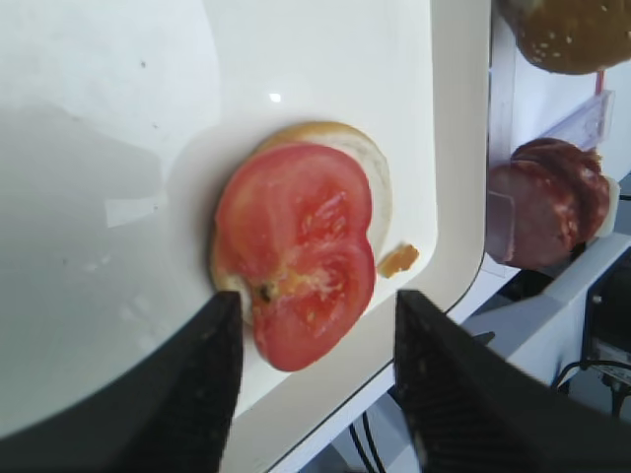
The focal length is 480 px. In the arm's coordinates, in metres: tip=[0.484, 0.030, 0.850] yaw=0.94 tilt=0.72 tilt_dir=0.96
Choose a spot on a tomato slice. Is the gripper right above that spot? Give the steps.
Tomato slice: pixel (296, 252)
Going straight down, the gripper lands at: (205, 252)
Gap right in the picture ≈ 0.023 m
Gap up in the picture ≈ -0.001 m
Picture right, in the arm's axes = (cos(yaw), sin(yaw)) = (cos(0.94), sin(0.94)) = (0.590, 0.808)
Picture up, in the arm's axes = (-sin(yaw), cos(yaw)) = (-0.808, 0.590)
Move = gap right × picture right + gap up × picture up = 0.023 × (0.590, 0.808) + (-0.001) × (-0.808, 0.590) = (0.014, 0.018) m
Goal = tip + move = (0.484, 0.030) + (0.014, 0.018) = (0.498, 0.048) m
Length of the move = √(0.014² + 0.018²) = 0.023 m
Lined up (within 0.02 m)? 0.023 ≥ 0.02, so no
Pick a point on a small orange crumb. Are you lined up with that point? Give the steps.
Small orange crumb: pixel (398, 259)
Going straight down, the gripper lands at: (205, 252)
Gap right in the picture ≈ 0.110 m
Gap up in the picture ≈ -0.040 m
Picture right, in the arm's axes = (cos(yaw), sin(yaw)) = (cos(0.94), sin(0.94)) = (0.590, 0.808)
Picture up, in the arm's axes = (-sin(yaw), cos(yaw)) = (-0.808, 0.590)
Move = gap right × picture right + gap up × picture up = 0.110 × (0.590, 0.808) + (-0.040) × (-0.808, 0.590) = (0.097, 0.065) m
Goal = tip + move = (0.484, 0.030) + (0.097, 0.065) = (0.581, 0.095) m
Length of the move = √(0.097² + 0.065²) = 0.117 m
Lined up (within 0.02 m)? 0.117 ≥ 0.02, so no
